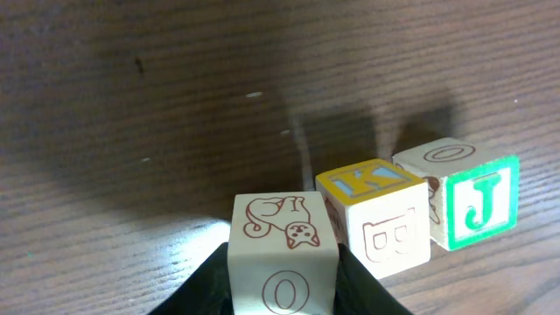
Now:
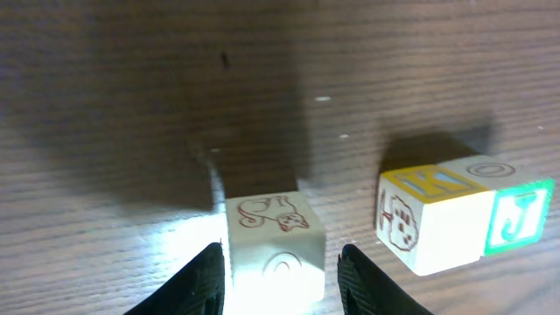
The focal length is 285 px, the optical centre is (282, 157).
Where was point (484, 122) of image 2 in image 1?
[446, 101]
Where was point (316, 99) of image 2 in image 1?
[247, 96]
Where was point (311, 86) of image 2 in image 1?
[239, 83]
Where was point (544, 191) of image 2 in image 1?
[508, 169]
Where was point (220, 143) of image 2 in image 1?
[150, 152]
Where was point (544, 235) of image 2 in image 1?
[541, 219]
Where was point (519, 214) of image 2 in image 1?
[482, 199]
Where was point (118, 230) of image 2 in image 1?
[58, 250]
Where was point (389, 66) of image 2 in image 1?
[323, 51]
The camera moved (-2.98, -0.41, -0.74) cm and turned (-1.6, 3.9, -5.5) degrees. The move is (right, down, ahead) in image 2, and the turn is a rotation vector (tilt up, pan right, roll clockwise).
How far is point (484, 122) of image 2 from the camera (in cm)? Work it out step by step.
Match in image 1: (446, 101)
Lens distortion: small
Corrected for the turn = (446, 101) rotated by (1.6, -3.9, 5.5) degrees = (427, 109)
Parallax in x = 427 - 484 = -57 px
Pixels from centre = 427 - 282 = 145 px
Depth = (focal length * move right - pixels from centre * move ahead) / parallax = (285 * (-2.98) - 145 * (-0.74)) / (-57) = (-849.3 - (-107.3)) / (-57) = -742 / (-57) = 13.0 cm
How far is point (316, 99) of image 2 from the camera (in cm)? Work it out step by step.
Match in image 1: (247, 96)
Lens distortion: small
Corrected for the turn = (247, 96) rotated by (1.6, -3.9, 5.5) degrees = (233, 83)
Parallax in x = 233 - 316 = -83 px
Pixels from centre = 233 - 282 = -49 px
Depth = (focal length * move right - pixels from centre * move ahead) / parallax = (285 * (-2.98) - (-49) * (-0.74)) / (-83) = (-849.3 - 36.26) / (-83) = -885.56 / (-83) = 10.7 cm
